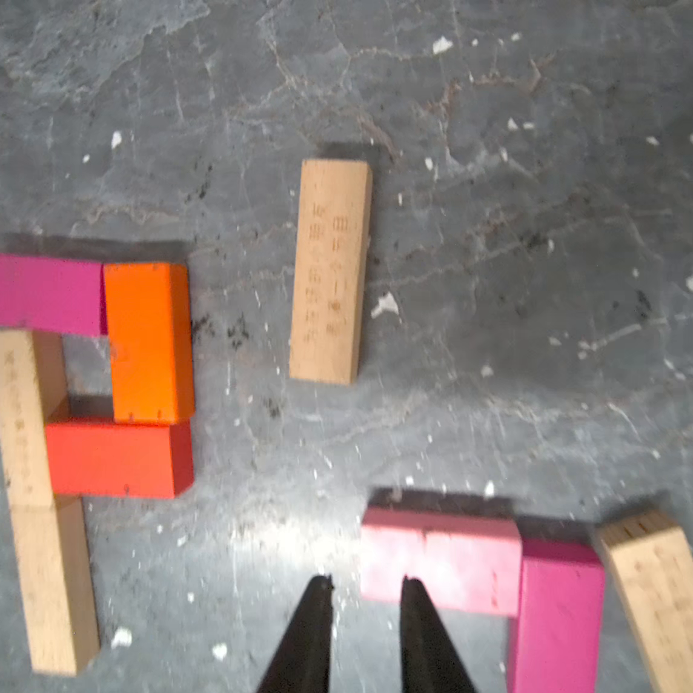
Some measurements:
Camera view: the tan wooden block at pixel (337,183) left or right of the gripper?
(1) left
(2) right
1
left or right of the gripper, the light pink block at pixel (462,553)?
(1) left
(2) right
2
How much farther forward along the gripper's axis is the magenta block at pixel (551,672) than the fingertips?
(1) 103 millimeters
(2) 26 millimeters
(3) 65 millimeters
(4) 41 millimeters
2
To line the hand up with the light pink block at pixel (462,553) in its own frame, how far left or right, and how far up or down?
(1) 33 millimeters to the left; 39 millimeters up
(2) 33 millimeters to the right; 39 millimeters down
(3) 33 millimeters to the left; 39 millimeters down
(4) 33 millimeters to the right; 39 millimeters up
2
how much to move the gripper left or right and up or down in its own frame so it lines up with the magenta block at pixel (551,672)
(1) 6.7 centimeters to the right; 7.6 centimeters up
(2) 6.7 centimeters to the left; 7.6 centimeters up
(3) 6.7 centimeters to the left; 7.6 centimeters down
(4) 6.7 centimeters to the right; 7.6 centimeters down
4
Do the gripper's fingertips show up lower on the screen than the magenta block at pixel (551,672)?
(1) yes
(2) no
2
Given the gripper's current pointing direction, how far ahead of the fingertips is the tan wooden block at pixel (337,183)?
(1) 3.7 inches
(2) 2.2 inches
1
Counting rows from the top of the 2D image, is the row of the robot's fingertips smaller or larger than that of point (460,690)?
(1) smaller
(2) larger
1
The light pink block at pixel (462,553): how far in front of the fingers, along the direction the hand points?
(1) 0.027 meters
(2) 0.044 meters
2
